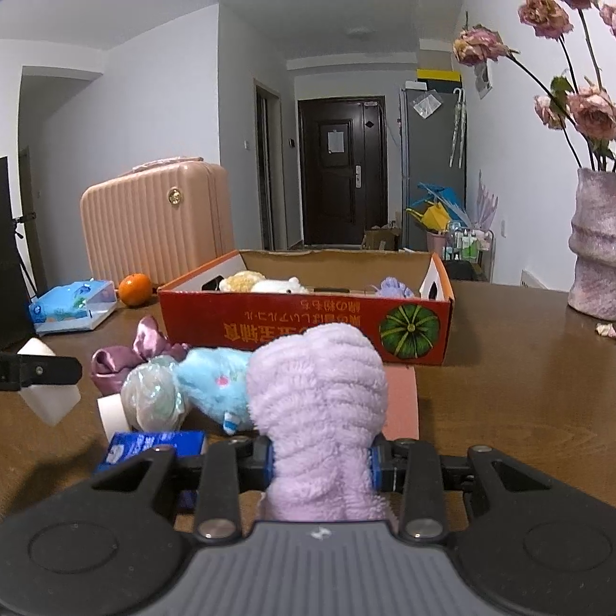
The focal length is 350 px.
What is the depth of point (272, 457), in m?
0.103
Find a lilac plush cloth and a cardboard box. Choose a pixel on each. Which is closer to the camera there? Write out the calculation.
Lilac plush cloth: at (317, 388), depth ≈ 11.0 cm
Cardboard box: at (406, 330), depth ≈ 33.2 cm
Comparison: 11.0 < 33.2
Closer: lilac plush cloth
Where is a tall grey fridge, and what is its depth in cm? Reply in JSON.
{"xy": [428, 140], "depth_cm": 250.7}
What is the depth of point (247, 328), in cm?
37.1
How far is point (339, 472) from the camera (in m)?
0.099
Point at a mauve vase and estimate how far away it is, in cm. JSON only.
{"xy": [604, 240], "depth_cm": 39.1}
